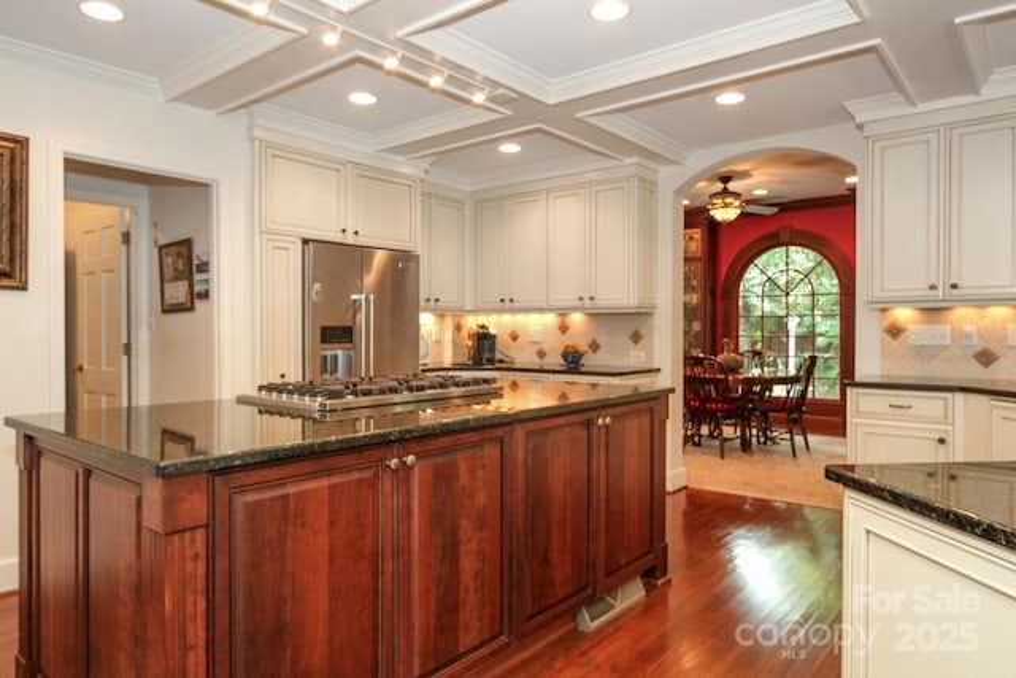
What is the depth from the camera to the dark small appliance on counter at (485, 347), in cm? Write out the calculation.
Edge pixels: (483, 324), (483, 365)
True size parallel to the image plane ≈ 36.9 cm
Apparent size = 365 - 324 = 41 px
Focal length ≈ 670 px
Distance = focal length · true size / apparent size = 670 · 36.9 / 41 = 603.0 cm
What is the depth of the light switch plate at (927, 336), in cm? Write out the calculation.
Edge pixels: (908, 335), (951, 335)
True size parallel to the image plane ≈ 26.0 cm
Apparent size = 951 - 908 = 43 px
Distance = focal length · true size / apparent size = 670 · 26.0 / 43 = 405.1 cm
